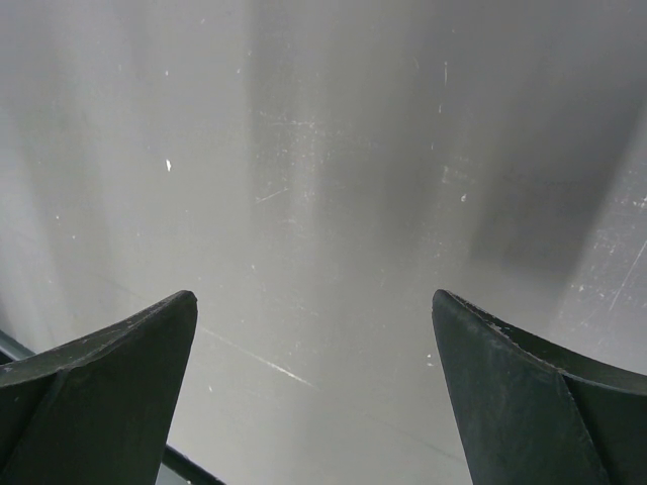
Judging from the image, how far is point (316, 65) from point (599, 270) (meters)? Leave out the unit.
0.137

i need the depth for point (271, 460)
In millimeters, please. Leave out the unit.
310

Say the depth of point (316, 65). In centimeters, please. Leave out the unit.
16.6

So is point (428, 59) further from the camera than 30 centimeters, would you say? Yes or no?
No.

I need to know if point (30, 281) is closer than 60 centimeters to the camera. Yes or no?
Yes.

